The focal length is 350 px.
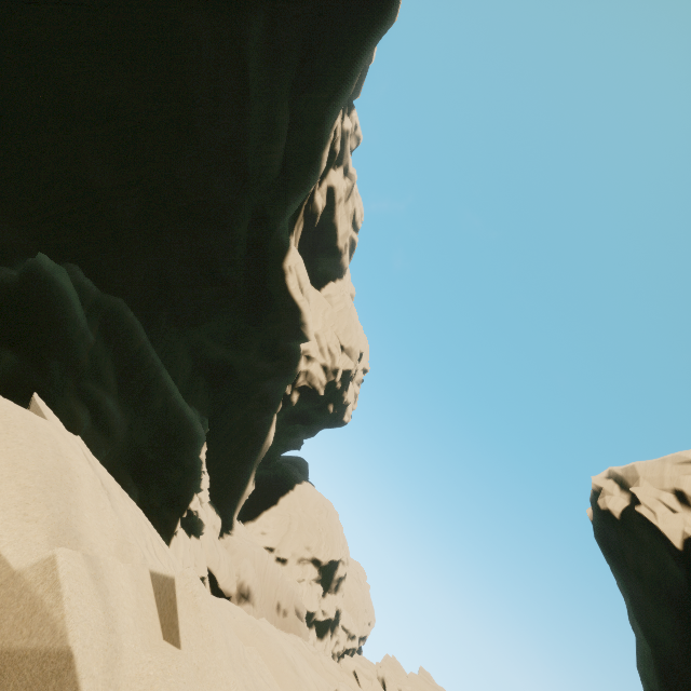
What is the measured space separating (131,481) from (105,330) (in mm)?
6631

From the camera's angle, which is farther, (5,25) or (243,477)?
(243,477)

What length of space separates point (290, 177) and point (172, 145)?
9623mm

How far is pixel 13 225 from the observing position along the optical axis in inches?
479

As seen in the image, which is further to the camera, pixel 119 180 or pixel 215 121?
pixel 215 121

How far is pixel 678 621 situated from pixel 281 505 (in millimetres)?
36085

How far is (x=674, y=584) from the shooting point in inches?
567

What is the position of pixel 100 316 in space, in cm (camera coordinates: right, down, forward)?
(-948, -111, 1340)

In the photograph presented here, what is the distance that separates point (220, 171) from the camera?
17.8 m

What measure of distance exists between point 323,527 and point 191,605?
46577 millimetres

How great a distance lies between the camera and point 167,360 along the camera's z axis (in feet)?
64.3

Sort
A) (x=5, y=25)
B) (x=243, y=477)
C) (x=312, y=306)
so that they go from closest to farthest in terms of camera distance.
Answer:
(x=5, y=25), (x=243, y=477), (x=312, y=306)

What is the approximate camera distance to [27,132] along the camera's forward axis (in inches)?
444

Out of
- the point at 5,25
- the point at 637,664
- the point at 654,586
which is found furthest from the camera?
the point at 637,664

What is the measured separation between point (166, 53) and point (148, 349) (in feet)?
39.8

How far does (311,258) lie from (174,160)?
3287cm

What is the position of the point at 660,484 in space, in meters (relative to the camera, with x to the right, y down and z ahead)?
(15.56, 6.86, 17.08)

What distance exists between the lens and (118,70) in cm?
1262

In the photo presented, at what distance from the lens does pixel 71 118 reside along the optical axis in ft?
40.1

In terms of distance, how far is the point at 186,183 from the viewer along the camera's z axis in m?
17.3

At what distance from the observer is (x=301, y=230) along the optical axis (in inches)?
1636

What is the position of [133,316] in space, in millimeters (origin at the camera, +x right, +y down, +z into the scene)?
(-9422, -1271, 15344)

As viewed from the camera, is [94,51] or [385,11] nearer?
[94,51]
